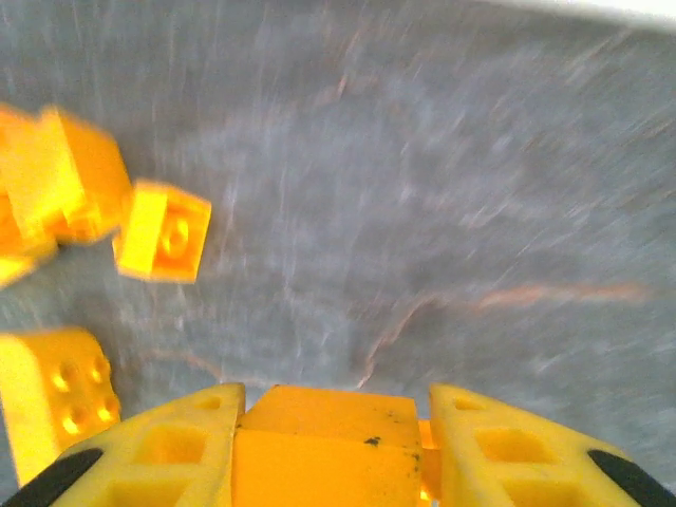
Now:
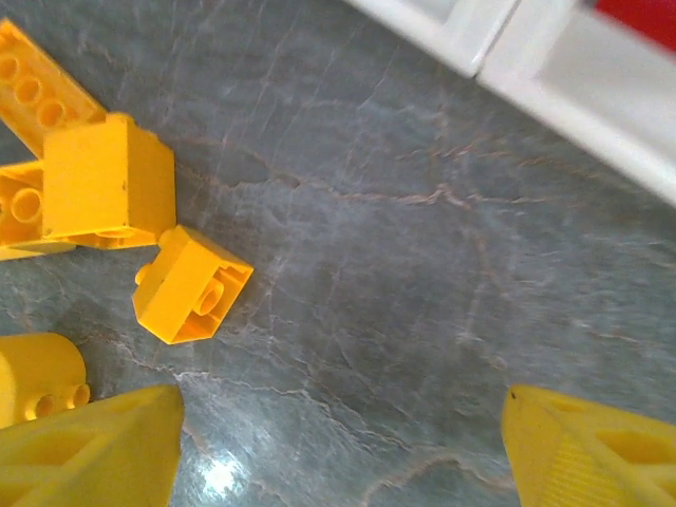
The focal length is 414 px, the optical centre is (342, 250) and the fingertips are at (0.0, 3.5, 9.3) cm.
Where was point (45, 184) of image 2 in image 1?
[10, 193]
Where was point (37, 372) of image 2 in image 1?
[54, 349]
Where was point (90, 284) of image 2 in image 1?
[81, 274]
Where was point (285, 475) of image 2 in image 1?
[295, 371]
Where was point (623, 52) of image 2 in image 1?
out of view
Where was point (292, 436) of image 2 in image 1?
[289, 335]
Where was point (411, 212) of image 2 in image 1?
[327, 107]
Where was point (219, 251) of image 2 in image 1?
[171, 193]
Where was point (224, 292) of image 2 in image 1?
[189, 227]
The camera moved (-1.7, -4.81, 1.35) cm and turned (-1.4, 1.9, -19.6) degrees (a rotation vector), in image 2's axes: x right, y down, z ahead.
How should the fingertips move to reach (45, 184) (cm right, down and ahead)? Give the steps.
In image 1: (10, 193)
Lens distortion: small
Without the rotation = (10, 193) rotated by (1.4, -1.9, 19.6) degrees = (26, 67)
Disparity in y = 67 - 184 = -117 px
Pixels from centre = 67 - 250 = -183 px
Depth = (focal length * move down - pixels from centre * move ahead) / disparity = (414 * (-4.81) - (-183) * 1.35) / (-117) = (-1991.34 - (-247.05)) / (-117) = -1744.29 / (-117) = 14.9 cm
Right of the camera = (x - centre x) * depth / focal length = (45 - 342) * 14.9 / 414 = -10.7 cm
Down from the camera = (y - centre y) * depth / focal length = (184 - 250) * 14.9 / 414 = -2.4 cm
Offset = (right, down, depth) - fingertips = (-10.7, -2.4, 14.9) - (0.0, 3.5, 9.3) = (-10.7, -5.9, 5.6) cm
Is that point where the fingertips would close? no
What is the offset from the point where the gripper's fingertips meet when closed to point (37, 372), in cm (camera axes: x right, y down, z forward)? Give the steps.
In image 1: (54, 349)
Lens distortion: small
Without the rotation = (54, 349) rotated by (1.4, -1.9, 19.6) degrees = (19, 234)
Disparity in y = 234 - 372 = -138 px
Pixels from centre = 234 - 250 = -16 px
Depth = (focal length * move down - pixels from centre * move ahead) / disparity = (414 * (-4.81) - (-16) * 1.35) / (-138) = (-1991.34 - (-21.6)) / (-138) = -1969.74 / (-138) = 14.3 cm
Right of the camera ≈ -10.7 cm
Down from the camera ≈ 4.3 cm
Offset = (right, down, depth) - fingertips = (-10.7, 4.3, 14.3) - (0.0, 3.5, 9.3) = (-10.7, 0.8, 5.0) cm
Is that point where the fingertips would close? no
